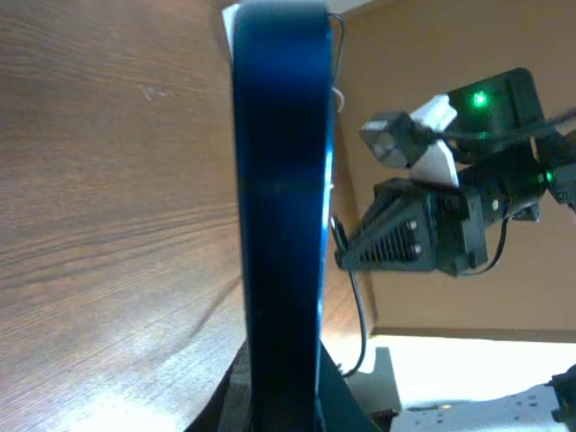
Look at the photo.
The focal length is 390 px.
Of the point at (298, 298) and the point at (81, 53), the one with the larger depth is the point at (81, 53).
The camera is separated from the point at (539, 71) by 79.9 centimeters.
The point at (294, 129) is at a depth of 4.7 centimeters.
Comparing the point at (561, 408) and the point at (425, 149), the more distant object is the point at (561, 408).
The point at (286, 202) sits 5.0 centimeters from the camera.
